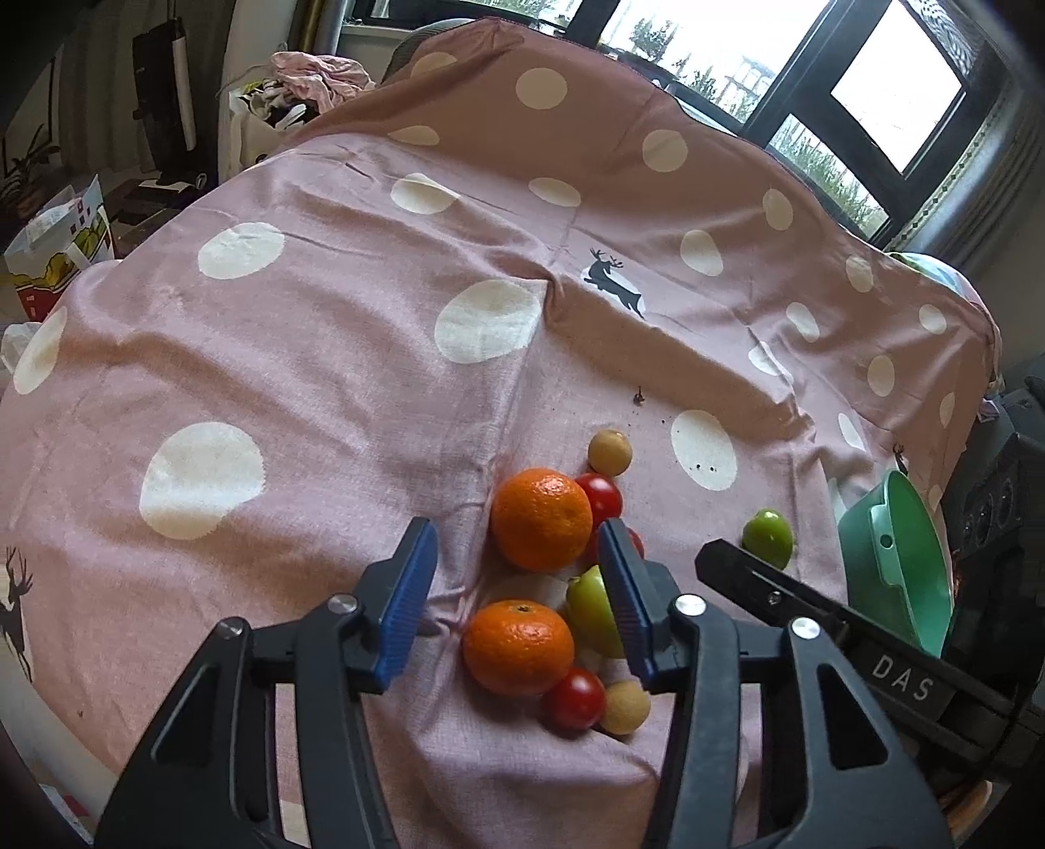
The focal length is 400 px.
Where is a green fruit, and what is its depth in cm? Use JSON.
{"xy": [589, 608], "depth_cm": 16.3}
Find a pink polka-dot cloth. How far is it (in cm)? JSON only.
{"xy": [418, 305], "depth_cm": 24.8}
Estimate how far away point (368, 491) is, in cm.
17.3
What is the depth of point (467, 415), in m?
0.20
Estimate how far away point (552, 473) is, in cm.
17.6
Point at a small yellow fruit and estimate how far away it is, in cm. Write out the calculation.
Location: (607, 449)
Endpoints: (588, 447), (632, 458)
Span in the image = sqrt((632 - 588)^2 + (458 - 447)^2) = 45 px
Physical span: about 2.6 cm
Distance = focal length * physical span / span in the image = 400 * 2.6 / 45 = 23.1 cm
